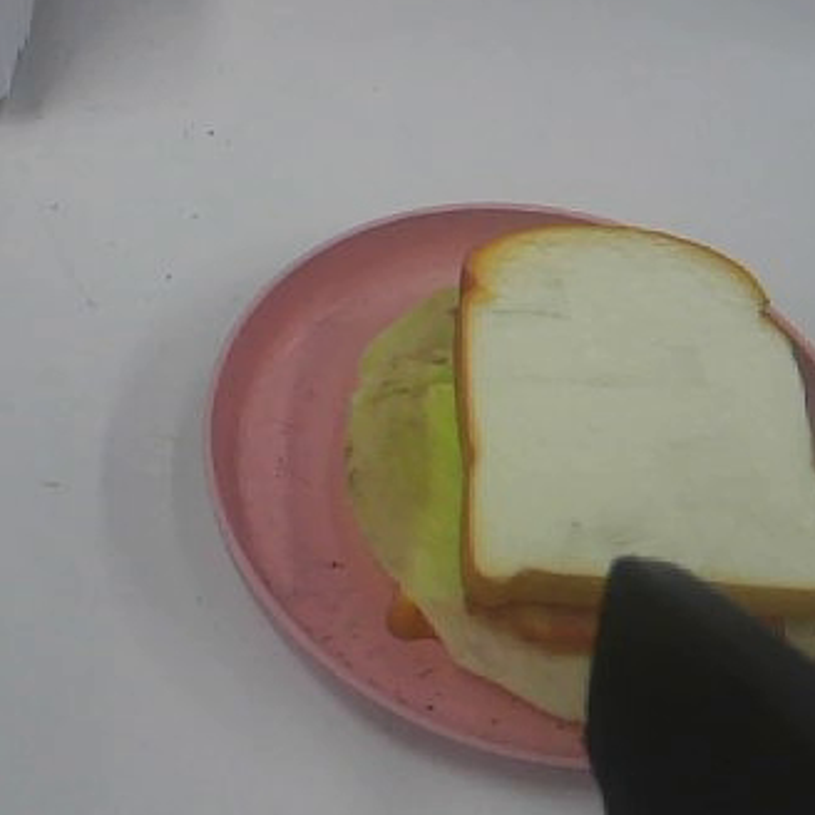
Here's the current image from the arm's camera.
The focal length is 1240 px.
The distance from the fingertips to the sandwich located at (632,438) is 274 mm.
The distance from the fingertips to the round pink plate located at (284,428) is 305 mm.
